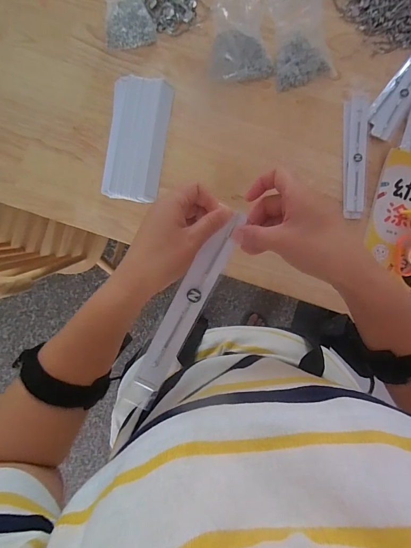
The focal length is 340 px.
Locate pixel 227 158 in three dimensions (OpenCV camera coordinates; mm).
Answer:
(38, -205, 598)

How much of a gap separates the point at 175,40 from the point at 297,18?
209mm

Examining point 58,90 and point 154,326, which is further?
point 58,90

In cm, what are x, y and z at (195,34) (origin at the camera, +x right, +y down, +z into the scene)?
(-1.8, -42.6, 59.9)

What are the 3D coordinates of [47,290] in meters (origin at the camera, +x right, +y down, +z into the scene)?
(-0.603, 0.062, 1.284)

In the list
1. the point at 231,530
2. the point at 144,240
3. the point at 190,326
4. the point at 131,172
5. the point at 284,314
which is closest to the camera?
the point at 231,530

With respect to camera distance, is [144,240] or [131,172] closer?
[144,240]

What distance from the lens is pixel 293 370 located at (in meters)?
0.340

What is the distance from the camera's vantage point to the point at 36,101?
0.580 metres

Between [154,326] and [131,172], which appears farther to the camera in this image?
[131,172]

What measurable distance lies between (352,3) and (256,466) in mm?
749

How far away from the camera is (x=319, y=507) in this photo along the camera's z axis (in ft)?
0.607

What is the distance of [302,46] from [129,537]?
0.698 meters

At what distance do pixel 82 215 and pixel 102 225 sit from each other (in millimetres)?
39

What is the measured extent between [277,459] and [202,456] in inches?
1.83

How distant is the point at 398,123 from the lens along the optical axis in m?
0.580

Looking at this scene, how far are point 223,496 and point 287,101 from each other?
1.987 feet

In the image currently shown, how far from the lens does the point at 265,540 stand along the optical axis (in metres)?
0.174

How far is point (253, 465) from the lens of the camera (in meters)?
0.205

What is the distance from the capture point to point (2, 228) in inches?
34.31

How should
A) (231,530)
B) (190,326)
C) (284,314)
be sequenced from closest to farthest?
(231,530) < (190,326) < (284,314)

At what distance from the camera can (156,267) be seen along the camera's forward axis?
281mm

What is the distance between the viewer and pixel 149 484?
19.5 cm
